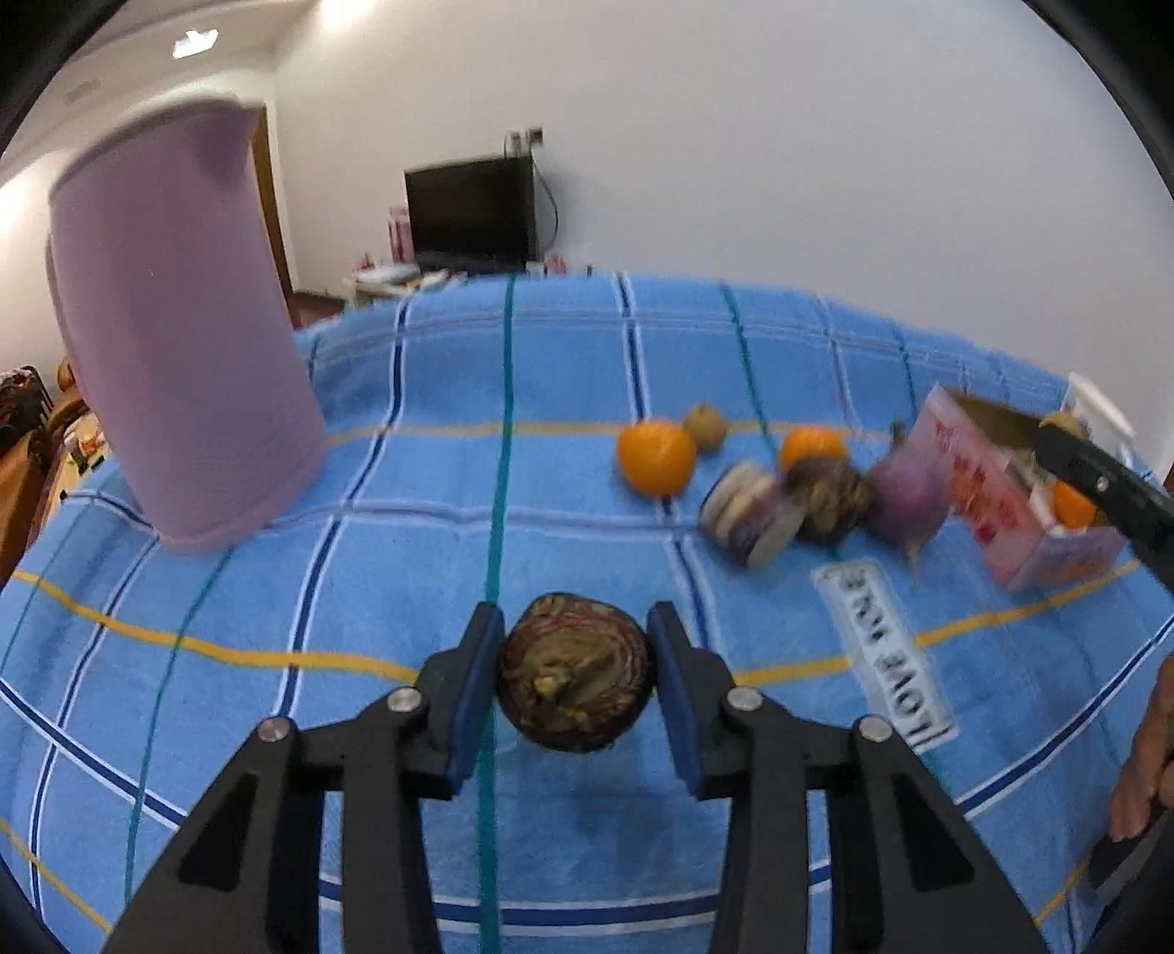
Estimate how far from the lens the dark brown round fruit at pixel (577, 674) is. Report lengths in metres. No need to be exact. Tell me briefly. The dark brown round fruit at pixel (577, 674) is at a depth of 0.10m.
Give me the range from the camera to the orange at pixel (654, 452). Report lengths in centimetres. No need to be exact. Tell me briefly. The camera is separated from the orange at pixel (654, 452) by 21cm.
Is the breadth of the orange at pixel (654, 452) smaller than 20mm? no
